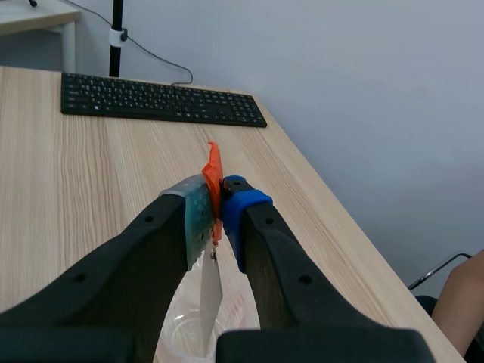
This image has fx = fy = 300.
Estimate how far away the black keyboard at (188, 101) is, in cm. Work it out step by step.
Real span ≈ 40.7 cm
Endpoints: (61, 93), (257, 106)
Apparent span = √((257 - 61)² + (106 - 93)²) = 196 px
Depth = focal length × real span / apparent span = 300 × 40.7 / 196 = 62.3 cm
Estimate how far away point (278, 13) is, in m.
0.682
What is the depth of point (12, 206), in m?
0.355
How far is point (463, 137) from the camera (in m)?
0.712
